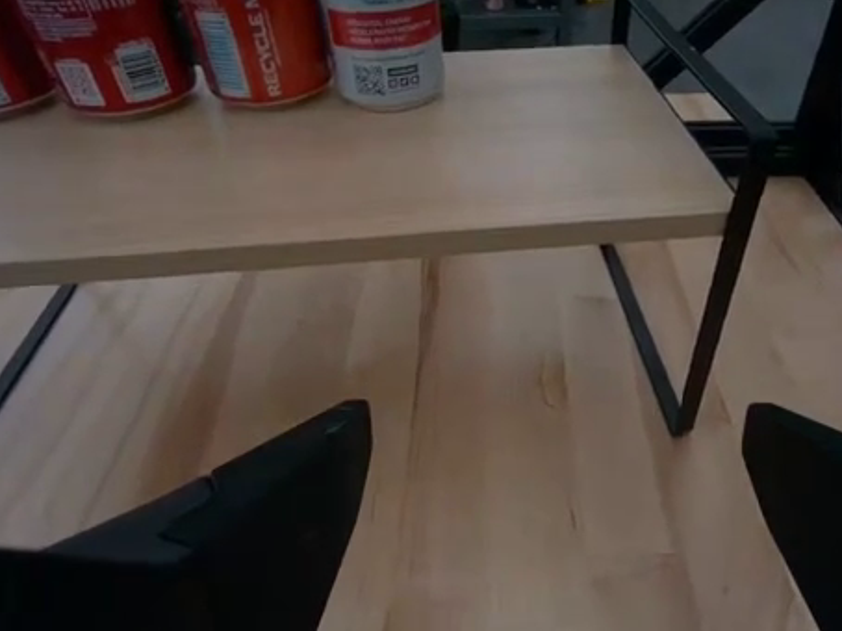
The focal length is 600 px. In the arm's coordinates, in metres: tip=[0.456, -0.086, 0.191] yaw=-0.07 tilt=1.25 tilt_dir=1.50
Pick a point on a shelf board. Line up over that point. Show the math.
Shelf board: pixel (548, 158)
Going straight down, the gripper lands: below the image
Offset right in the image ~ 0.007 m
Offset up in the image ~ 0.190 m
Image right, in the arm's axes = (cos(yaw), sin(yaw)) = (cos(-0.07), sin(-0.07)) = (0.998, -0.070)
Image up, in the arm's axes = (-sin(yaw), cos(yaw)) = (0.070, 0.998)
Move = offset right * image right + offset up * image up = 0.007 * (0.998, -0.070) + 0.190 * (0.070, 0.998) = (0.020, 0.189) m
Goal = tip + move = (0.456, -0.086) + (0.020, 0.189) = (0.476, 0.103) m
Distance to move = sqrt(0.020**2 + 0.189**2) = 0.190 m
Lined up to begin with (within 0.02 m)? 0.190 >= 0.02, so no
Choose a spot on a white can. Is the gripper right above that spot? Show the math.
White can: pixel (382, 19)
Going straight down, the gripper lands: below the image
Offset right in the image ~ -0.071 m
Offset up in the image ~ 0.236 m
Image right, in the arm's axes = (cos(yaw), sin(yaw)) = (cos(-0.07), sin(-0.07)) = (0.998, -0.070)
Image up, in the arm's axes = (-sin(yaw), cos(yaw)) = (0.070, 0.998)
Move = offset right * image right + offset up * image up = -0.071 * (0.998, -0.070) + 0.236 * (0.070, 0.998) = (-0.054, 0.240) m
Goal = tip + move = (0.456, -0.086) + (-0.054, 0.240) = (0.402, 0.154) m
Distance to move = sqrt((-0.054)**2 + 0.240**2) = 0.246 m
Lined up (within 0.02 m)? 0.246 >= 0.02, so no
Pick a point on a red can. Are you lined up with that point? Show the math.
Red can: pixel (102, 32)
Going straight down, the gripper lands: below the image
Offset right in the image ~ -0.197 m
Offset up in the image ~ 0.222 m
Image right, in the arm's axes = (cos(yaw), sin(yaw)) = (cos(-0.07), sin(-0.07)) = (0.998, -0.070)
Image up, in the arm's axes = (-sin(yaw), cos(yaw)) = (0.070, 0.998)
Move = offset right * image right + offset up * image up = -0.197 * (0.998, -0.070) + 0.222 * (0.070, 0.998) = (-0.181, 0.235) m
Goal = tip + move = (0.456, -0.086) + (-0.181, 0.235) = (0.275, 0.149) m
Distance to move = sqrt((-0.181)**2 + 0.235**2) = 0.297 m
Lined up (within 0.02 m)? 0.297 >= 0.02, so no
